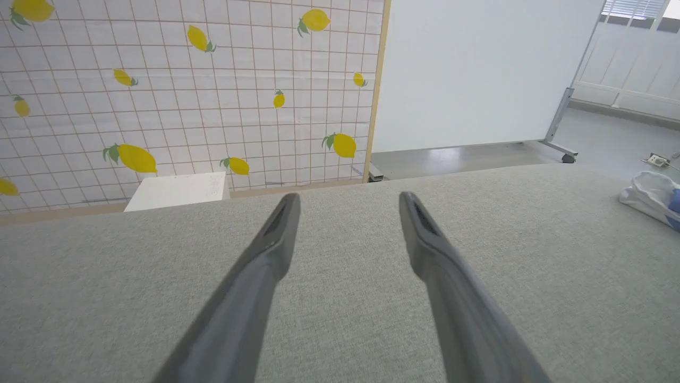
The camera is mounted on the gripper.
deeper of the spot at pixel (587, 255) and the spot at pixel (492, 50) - the spot at pixel (492, 50)
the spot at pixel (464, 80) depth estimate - 110 centimetres
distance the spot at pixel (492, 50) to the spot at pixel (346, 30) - 73 centimetres
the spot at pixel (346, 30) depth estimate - 70 centimetres
